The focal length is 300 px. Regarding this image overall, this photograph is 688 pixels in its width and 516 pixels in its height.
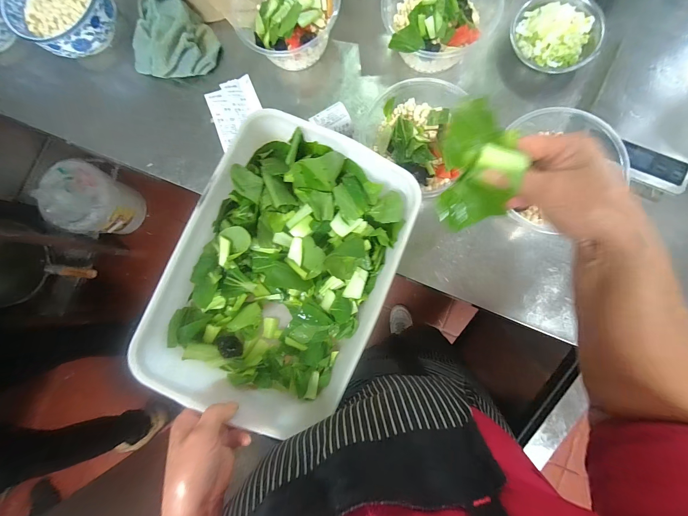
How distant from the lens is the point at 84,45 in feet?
1.71

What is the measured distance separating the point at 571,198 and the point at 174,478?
39.8 centimetres

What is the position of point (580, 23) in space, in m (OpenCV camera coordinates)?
(0.353, -0.351, 0.448)

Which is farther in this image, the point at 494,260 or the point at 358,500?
the point at 494,260

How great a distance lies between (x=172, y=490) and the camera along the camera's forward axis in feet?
0.84

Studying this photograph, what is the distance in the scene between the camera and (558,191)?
8.96 inches

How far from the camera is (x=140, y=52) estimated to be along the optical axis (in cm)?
52.4

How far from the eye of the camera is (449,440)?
21.4 cm

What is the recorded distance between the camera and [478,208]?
25.3 centimetres

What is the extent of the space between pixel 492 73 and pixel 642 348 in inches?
18.01

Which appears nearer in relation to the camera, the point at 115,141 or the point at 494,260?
the point at 494,260

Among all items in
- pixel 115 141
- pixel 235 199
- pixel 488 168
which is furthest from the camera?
pixel 115 141

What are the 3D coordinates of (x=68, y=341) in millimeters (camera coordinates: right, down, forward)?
(-1073, 324, 1165)

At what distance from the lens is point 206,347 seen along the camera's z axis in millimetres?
387

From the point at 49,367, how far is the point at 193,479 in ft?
4.35

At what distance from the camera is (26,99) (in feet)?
1.94

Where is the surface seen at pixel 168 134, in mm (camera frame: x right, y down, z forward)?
(-317, -222, 539)

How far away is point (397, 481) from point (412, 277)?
0.996ft

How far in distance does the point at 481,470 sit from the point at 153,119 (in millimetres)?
684

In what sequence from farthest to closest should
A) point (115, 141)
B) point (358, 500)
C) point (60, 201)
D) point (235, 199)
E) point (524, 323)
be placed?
point (60, 201) → point (115, 141) → point (524, 323) → point (235, 199) → point (358, 500)

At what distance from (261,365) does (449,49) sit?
0.53 metres

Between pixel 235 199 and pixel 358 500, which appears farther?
pixel 235 199

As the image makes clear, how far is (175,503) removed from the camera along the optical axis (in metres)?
0.25
